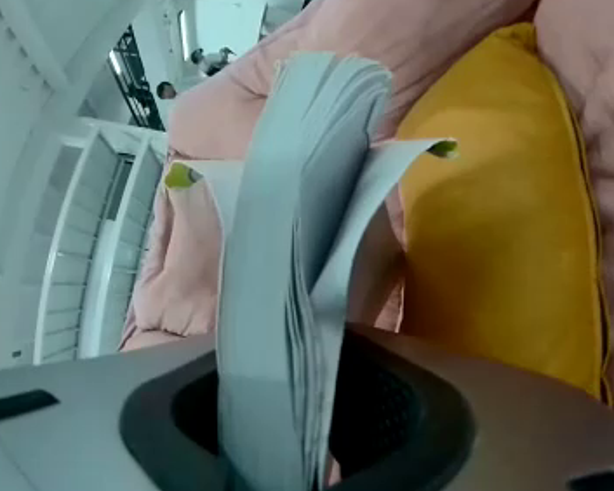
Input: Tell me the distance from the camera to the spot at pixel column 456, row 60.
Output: 0.18 m
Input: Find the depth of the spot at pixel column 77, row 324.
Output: 1.83 m
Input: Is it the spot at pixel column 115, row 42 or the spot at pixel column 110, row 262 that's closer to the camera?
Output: The spot at pixel column 110, row 262
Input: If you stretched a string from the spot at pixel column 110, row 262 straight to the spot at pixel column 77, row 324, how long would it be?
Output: 0.96 m
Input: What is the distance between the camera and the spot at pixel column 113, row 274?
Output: 1.55 m
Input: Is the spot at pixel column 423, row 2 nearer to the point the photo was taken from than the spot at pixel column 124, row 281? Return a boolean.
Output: True
